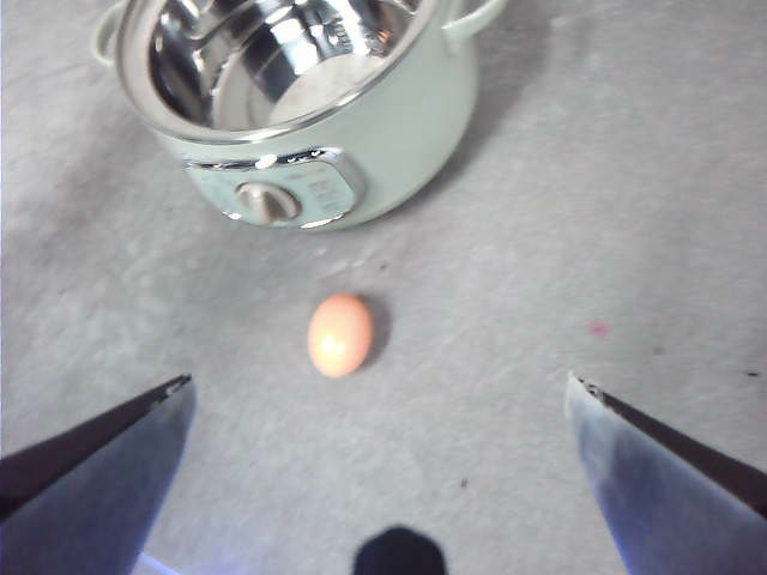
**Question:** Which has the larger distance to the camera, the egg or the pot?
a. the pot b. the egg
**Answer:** b

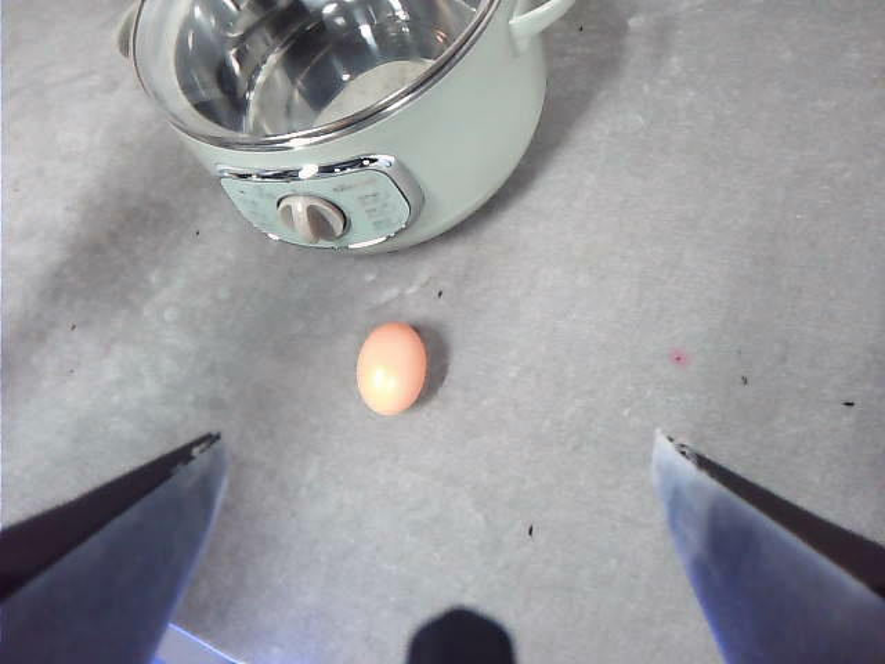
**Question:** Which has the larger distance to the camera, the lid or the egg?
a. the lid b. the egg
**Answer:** a

